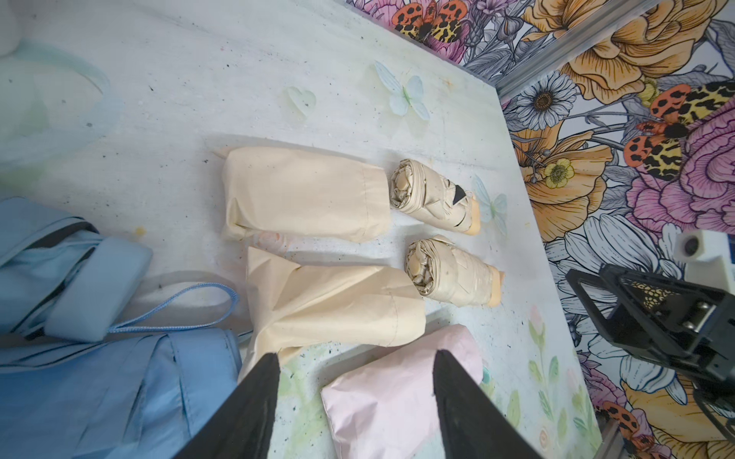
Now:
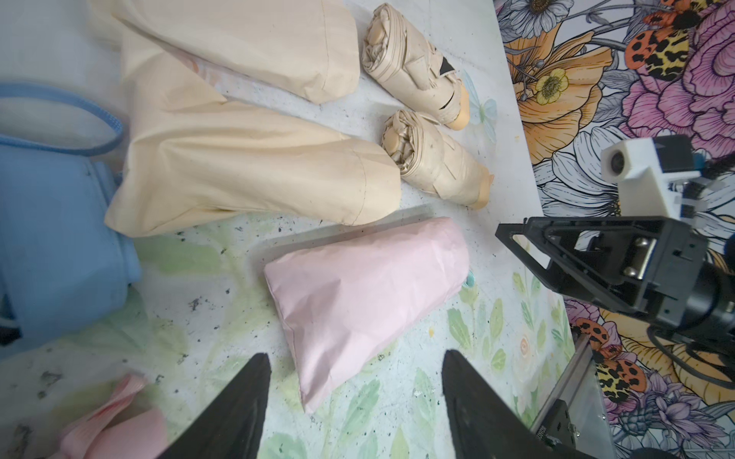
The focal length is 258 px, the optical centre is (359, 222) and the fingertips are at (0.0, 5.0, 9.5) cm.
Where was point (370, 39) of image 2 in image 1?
[397, 184]
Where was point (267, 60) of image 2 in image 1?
[326, 228]
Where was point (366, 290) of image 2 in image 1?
[397, 408]
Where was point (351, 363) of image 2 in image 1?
out of view
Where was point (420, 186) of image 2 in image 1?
[438, 300]
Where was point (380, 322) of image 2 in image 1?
[408, 436]
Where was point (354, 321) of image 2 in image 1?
[388, 438]
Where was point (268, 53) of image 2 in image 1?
[327, 223]
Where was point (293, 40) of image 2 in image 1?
[343, 208]
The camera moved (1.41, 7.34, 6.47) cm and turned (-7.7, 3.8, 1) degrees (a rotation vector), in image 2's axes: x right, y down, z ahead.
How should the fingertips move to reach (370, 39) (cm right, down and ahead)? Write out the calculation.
Same point in image 1: (397, 184)
Lens distortion: small, but non-square pixels can throw off triangulation
Estimated depth ~ 23.6 cm
Right of the camera ~ 1.0 cm
Down from the camera ~ -15.6 cm
From the fingertips = (right, down, depth) - fingertips = (1.0, -15.6, 23.6) - (0.0, 5.0, 9.5) = (1.0, -20.6, 14.1) cm
Between the fingers? no
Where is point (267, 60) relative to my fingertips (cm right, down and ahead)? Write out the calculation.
Same point in image 1: (326, 228)
Lens distortion: small, but non-square pixels can throw off triangulation
Estimated depth ~ 16.8 cm
Right of the camera ~ -6.0 cm
Down from the camera ~ -9.9 cm
From the fingertips = (right, down, depth) - fingertips = (-6.0, -9.9, 16.8) - (0.0, 5.0, 9.5) = (-6.0, -14.9, 7.3) cm
Between the fingers? no
